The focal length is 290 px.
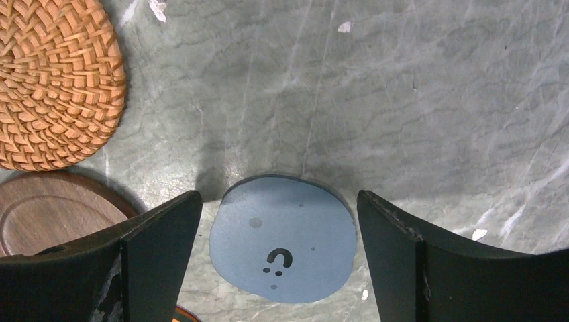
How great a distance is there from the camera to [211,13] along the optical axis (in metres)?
0.118

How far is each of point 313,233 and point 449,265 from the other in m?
0.101

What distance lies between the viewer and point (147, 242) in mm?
95

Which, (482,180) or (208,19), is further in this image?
(482,180)

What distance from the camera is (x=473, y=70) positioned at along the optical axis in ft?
0.416

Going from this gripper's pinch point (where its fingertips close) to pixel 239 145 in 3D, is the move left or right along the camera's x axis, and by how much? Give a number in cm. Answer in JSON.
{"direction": "left", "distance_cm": 1.9}

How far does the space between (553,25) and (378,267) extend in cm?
12.4

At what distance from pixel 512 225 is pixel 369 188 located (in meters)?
0.085

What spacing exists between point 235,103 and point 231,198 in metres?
0.050

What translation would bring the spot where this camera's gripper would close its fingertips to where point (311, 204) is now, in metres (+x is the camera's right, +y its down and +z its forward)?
(0.017, 0.005, 0.004)

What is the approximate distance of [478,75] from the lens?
12.7 cm

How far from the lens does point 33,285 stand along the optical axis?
0.054 meters

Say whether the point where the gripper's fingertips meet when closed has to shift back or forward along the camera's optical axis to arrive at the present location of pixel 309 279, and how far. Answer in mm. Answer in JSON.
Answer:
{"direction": "forward", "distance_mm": 25}

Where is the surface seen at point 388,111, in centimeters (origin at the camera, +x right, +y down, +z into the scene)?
(4.5, -2.2, 13.4)

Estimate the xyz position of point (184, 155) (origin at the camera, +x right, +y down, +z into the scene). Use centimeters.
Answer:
(-5.2, -0.2, 14.4)

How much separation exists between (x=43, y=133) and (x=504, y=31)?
208 mm

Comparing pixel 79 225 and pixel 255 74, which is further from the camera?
pixel 79 225

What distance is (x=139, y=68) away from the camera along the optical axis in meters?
0.127

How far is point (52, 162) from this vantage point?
14.0cm

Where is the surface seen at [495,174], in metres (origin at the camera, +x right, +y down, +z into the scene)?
(0.105, 0.007, 0.147)

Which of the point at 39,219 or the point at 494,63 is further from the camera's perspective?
the point at 39,219

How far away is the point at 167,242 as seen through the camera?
0.111 meters

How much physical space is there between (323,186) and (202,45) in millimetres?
87

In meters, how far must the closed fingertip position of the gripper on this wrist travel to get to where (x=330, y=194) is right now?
0.027

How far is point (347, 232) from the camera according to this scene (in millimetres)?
160
